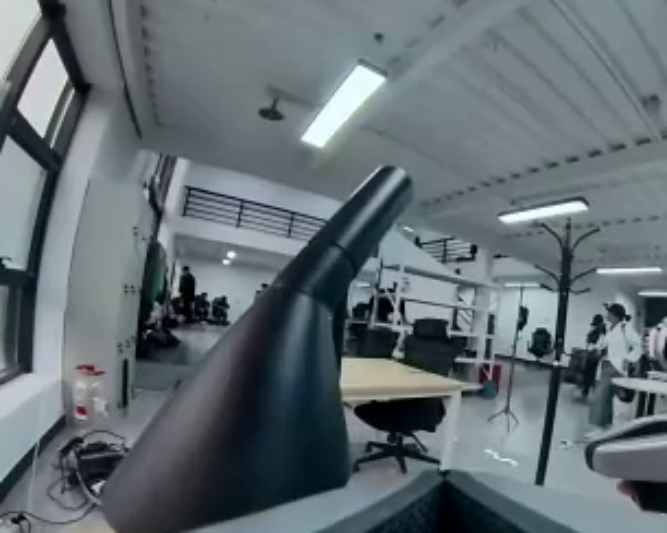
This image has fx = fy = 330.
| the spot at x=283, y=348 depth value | 0.20m |
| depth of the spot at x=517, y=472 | 1.95m |
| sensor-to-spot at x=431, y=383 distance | 1.84m |
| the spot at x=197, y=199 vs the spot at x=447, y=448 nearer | the spot at x=447, y=448 |
